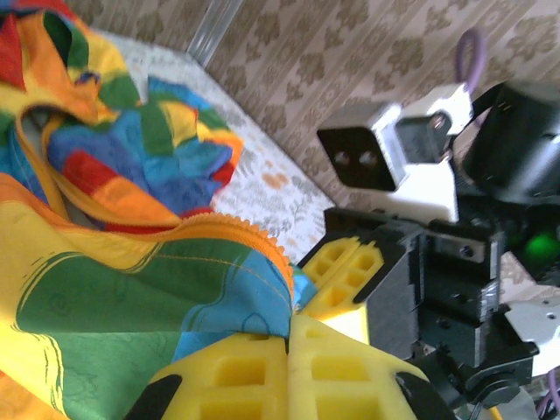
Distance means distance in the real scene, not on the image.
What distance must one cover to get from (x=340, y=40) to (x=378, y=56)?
0.086m

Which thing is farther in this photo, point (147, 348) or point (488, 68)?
point (488, 68)

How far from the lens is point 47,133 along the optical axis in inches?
13.15

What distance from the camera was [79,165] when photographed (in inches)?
9.95

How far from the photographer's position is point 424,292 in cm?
17.9

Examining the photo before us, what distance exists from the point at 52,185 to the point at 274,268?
0.241 metres

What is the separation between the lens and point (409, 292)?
0.163 meters

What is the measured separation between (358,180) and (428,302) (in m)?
0.074

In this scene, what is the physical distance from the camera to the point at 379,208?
0.205 m

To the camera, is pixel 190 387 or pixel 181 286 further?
pixel 181 286

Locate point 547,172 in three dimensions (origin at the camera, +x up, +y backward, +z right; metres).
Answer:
(0.021, -0.192, 0.150)

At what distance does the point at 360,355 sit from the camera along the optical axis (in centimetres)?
7.0

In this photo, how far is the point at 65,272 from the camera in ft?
0.327

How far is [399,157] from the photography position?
0.162m

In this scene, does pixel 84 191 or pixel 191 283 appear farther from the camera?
pixel 84 191

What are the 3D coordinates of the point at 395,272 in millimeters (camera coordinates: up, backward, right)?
(-28, -153, 51)

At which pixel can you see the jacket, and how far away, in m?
(131, 297), 0.093 m

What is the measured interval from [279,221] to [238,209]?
0.076 meters
